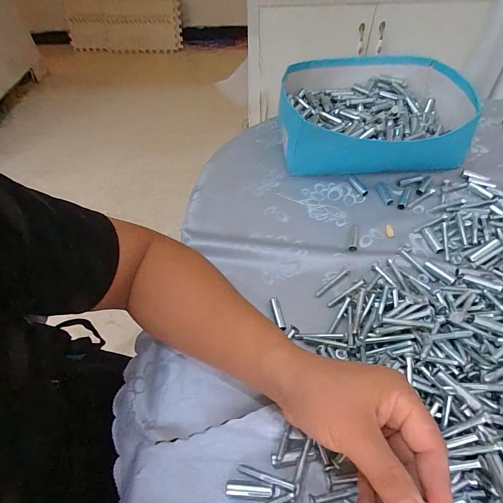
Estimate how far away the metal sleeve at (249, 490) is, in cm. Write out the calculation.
Edges: (225, 488), (274, 493)
Physical size: about 4.1 cm
Size in the image = sqrt((274 - 225)^2 + (493 - 488)^2) = 49 px
Focal length: about 330 px
Distance from the camera = focal length * physical size / size in the image = 330 * 4.1 / 49 = 27.6 cm
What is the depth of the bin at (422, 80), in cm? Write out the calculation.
Edges: (278, 119), (482, 109)
Physical size: about 35.0 cm
Size in the image = sqrt((482 - 278)^2 + (119 - 109)^2) = 204 px
Distance from the camera = focal length * physical size / size in the image = 330 * 35.0 / 204 = 56.6 cm
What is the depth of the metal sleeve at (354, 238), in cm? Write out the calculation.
Edges: (356, 224), (352, 251)
Physical size: about 3.7 cm
Size in the image = sqrt((356 - 352)^2 + (251 - 224)^2) = 27 px
Distance from the camera = focal length * physical size / size in the image = 330 * 3.7 / 27 = 45.2 cm
